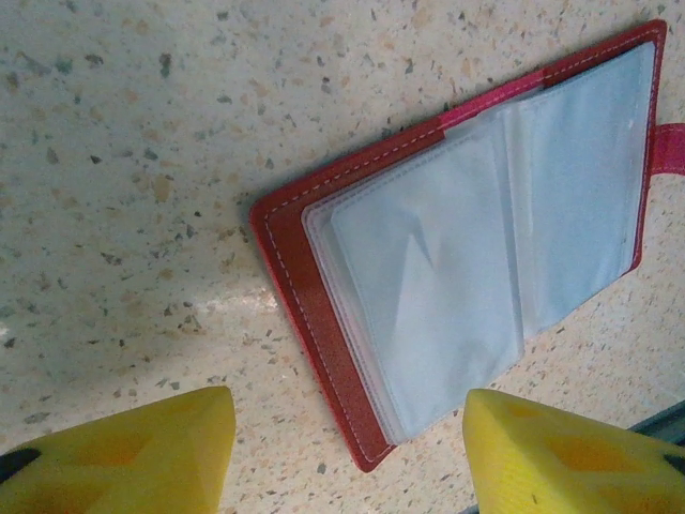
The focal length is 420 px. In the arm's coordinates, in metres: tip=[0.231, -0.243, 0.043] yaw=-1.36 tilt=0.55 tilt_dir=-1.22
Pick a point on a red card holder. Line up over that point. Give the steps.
Red card holder: at (471, 237)
Spot straight below the gripper: (298, 348)
Error right in the picture ≈ 0.056 m
Error up in the picture ≈ 0.024 m
Picture right, in the arm's axes = (cos(yaw), sin(yaw)) = (cos(-1.36), sin(-1.36)) = (0.209, -0.978)
Picture up, in the arm's axes = (-sin(yaw), cos(yaw)) = (0.978, 0.209)
Move = error right × picture right + error up × picture up = 0.056 × (0.209, -0.978) + 0.024 × (0.978, 0.209) = (0.035, -0.050) m
Target = tip + move = (0.231, -0.243) + (0.035, -0.050) = (0.266, -0.293) m
Length of the move = √(0.035² + (-0.050)²) = 0.061 m
Lined up already (within 0.02 m)? 0.061 ≥ 0.02, so no
